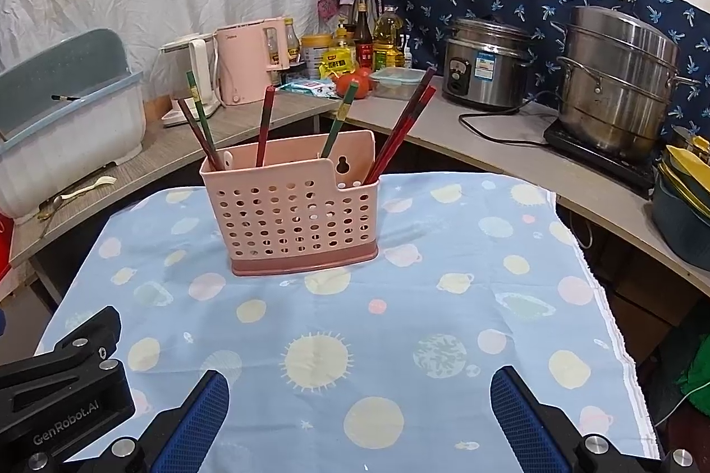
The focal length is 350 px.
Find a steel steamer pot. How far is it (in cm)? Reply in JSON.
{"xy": [617, 83], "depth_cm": 46.7}
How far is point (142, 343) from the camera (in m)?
0.343
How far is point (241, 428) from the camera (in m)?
0.280
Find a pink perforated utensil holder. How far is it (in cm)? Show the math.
Pixel: (297, 215)
Edge pixels: (214, 214), (377, 195)
Size in pixels = √((377 - 214)² + (214 - 195)²) = 164 px
Physical size ≈ 18.2 cm
Distance from the camera = focal length · physical size / size in pixels = 350 · 18.2 / 164 = 38.8 cm
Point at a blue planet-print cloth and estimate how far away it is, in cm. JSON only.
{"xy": [359, 341], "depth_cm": 34.8}
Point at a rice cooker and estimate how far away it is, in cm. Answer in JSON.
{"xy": [488, 66], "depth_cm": 74.6}
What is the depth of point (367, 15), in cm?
96.3
